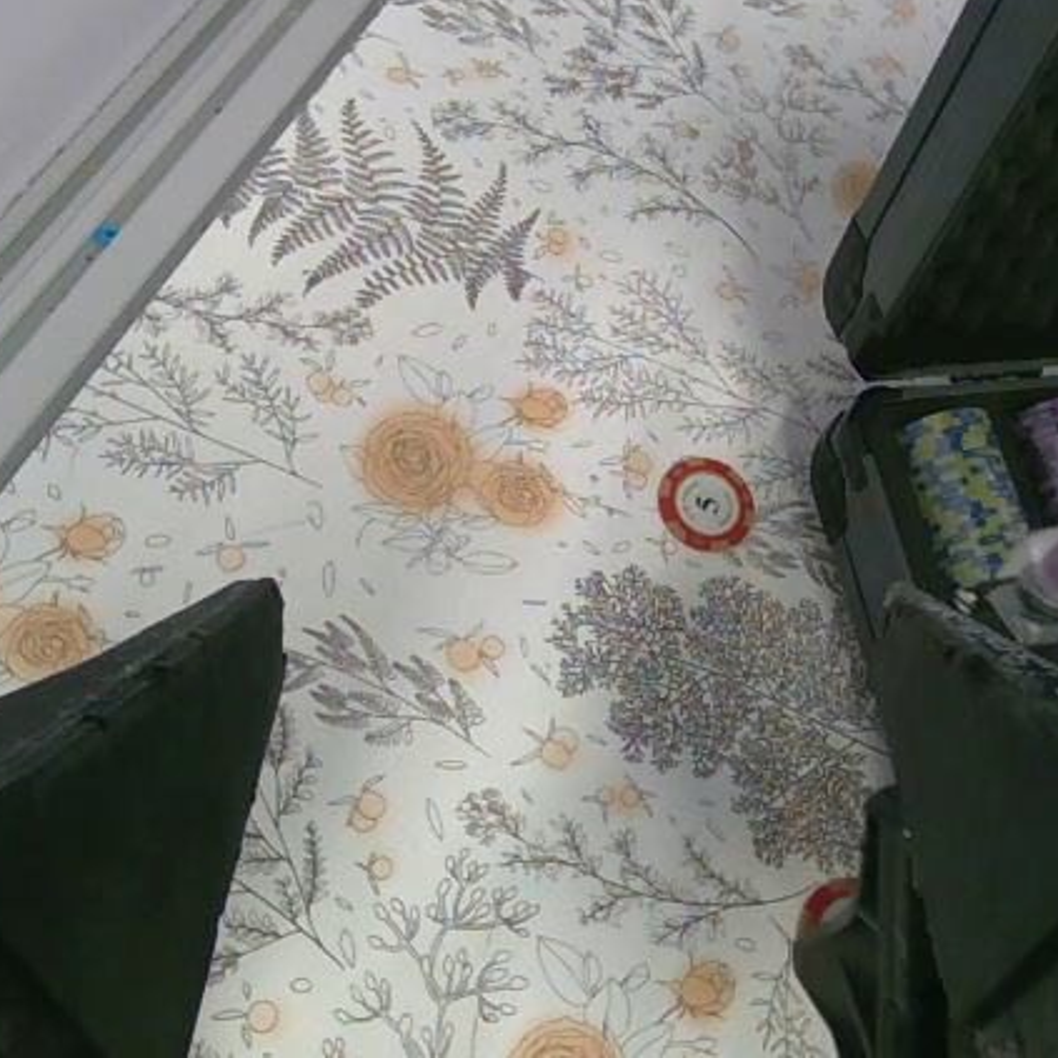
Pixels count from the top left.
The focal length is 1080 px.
### In this image, is the loose red chip at (704, 503) narrower than 2.9 inches?
Yes

### distance from camera to the loose red chip at (704, 503)? [inches] No need to be exact. Write numbers in words.
Seventeen inches

